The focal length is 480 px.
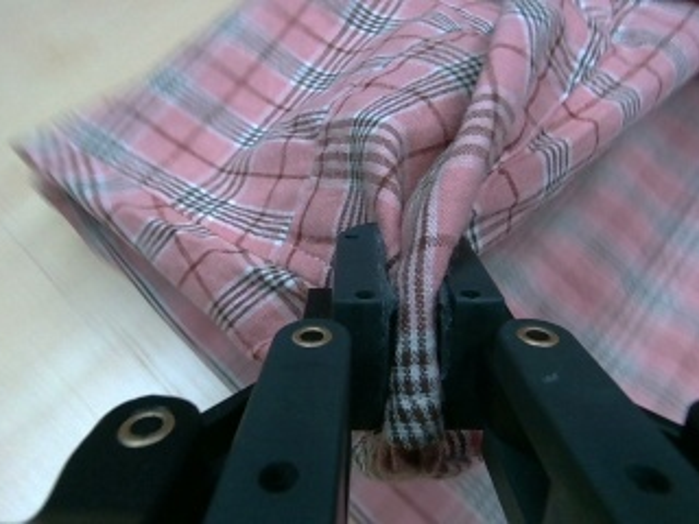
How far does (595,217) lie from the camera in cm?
18.3

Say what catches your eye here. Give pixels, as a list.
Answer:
- shirt (551, 197)

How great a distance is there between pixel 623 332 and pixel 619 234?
0.04 meters

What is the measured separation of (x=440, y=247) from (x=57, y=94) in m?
0.24

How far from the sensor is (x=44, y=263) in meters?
0.20

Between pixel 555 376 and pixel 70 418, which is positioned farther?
pixel 70 418

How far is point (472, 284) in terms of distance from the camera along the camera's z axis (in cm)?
8.5

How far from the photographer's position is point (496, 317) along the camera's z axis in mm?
81

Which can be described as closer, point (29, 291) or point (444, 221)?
point (444, 221)

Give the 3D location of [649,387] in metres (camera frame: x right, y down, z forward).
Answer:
(0.099, 0.042, 0.154)

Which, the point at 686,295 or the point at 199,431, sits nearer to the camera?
the point at 199,431

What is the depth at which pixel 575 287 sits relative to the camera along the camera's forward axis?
172 millimetres

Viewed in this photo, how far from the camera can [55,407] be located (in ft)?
0.55

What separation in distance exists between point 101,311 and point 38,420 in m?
0.04

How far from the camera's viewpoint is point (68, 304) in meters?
0.19

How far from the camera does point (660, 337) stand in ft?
0.54

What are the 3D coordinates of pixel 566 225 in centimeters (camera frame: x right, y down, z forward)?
(8.4, -1.4, 18.2)
